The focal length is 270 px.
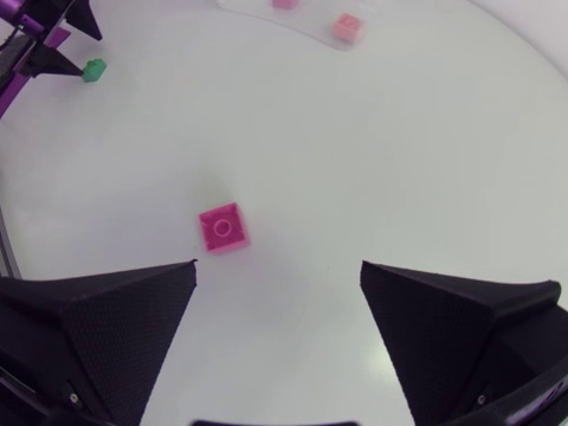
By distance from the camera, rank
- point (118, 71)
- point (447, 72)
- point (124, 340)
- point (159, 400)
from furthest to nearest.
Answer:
point (118, 71)
point (447, 72)
point (159, 400)
point (124, 340)

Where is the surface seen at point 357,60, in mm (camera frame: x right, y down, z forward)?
(86, -175, 268)

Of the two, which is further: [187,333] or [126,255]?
[126,255]

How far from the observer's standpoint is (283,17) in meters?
0.298

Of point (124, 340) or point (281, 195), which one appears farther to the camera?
point (281, 195)

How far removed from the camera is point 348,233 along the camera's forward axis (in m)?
0.215

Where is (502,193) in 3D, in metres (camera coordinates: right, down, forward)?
(0.229, -0.017, 0.214)

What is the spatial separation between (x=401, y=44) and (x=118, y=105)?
0.373m

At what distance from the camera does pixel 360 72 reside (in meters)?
0.262

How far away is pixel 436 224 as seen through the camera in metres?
0.212

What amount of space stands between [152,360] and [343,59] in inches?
12.59

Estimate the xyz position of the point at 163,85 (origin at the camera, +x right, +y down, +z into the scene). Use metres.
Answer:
(-0.146, -0.152, 0.276)

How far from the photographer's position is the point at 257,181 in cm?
23.3

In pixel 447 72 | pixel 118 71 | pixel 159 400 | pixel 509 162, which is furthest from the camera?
pixel 118 71

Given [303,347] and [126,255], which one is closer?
[303,347]

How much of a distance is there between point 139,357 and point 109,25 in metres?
0.586

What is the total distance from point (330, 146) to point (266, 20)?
0.221 m

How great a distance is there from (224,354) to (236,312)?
37mm

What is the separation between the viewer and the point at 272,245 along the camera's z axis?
0.710ft

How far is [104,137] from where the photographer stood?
262 mm

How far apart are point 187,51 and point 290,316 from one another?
334mm

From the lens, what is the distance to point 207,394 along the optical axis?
18.3 cm

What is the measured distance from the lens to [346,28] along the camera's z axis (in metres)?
0.254
